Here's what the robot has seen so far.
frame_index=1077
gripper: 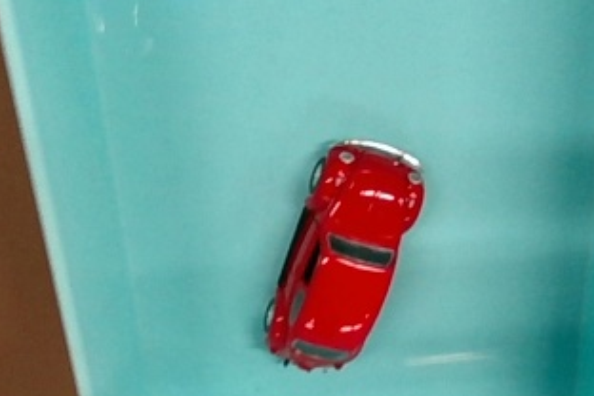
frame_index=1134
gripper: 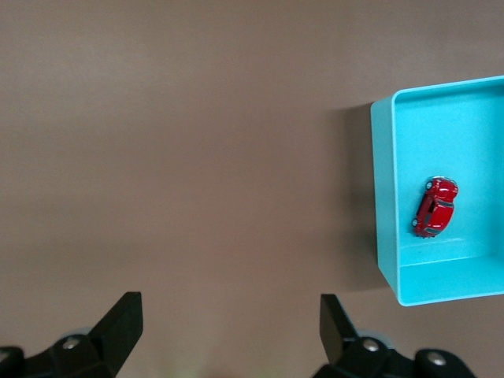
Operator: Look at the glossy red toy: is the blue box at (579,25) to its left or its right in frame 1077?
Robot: right
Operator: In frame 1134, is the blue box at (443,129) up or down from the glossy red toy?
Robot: up
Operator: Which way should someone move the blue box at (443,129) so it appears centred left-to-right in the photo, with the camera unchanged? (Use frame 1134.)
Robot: left
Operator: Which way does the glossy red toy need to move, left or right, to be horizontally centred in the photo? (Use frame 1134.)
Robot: left
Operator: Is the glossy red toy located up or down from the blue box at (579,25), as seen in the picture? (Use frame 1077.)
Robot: down
